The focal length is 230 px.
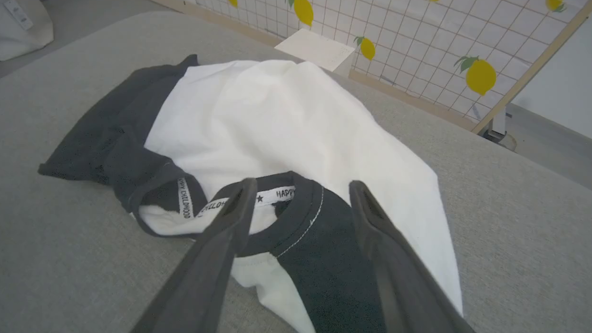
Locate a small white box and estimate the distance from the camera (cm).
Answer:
(318, 51), 76.5 cm

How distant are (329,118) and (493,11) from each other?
62.1 centimetres

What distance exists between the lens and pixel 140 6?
3.818 feet

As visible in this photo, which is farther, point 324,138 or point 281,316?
point 324,138

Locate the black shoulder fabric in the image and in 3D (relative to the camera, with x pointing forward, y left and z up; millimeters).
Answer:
[332,259], at (159, -25, -63)

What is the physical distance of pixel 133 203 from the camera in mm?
181

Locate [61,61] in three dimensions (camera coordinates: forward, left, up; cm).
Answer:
(33.2, 35.1, 15.8)

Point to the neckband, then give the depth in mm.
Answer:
[298, 195], 167 mm

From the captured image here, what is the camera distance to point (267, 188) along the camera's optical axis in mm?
177

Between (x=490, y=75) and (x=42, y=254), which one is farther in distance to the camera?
(x=490, y=75)

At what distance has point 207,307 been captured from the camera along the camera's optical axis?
0.063 m

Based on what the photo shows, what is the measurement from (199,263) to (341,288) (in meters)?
0.115

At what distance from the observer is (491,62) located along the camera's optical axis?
59.8 centimetres

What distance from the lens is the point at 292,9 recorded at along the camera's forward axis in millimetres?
807

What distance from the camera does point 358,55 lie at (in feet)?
2.608

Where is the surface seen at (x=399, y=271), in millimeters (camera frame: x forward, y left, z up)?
(67, -30, -30)

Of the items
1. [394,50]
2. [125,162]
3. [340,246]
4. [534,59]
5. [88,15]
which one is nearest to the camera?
[340,246]

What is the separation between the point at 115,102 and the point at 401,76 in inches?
30.92

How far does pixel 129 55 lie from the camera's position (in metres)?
0.332

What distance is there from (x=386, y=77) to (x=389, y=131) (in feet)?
2.005
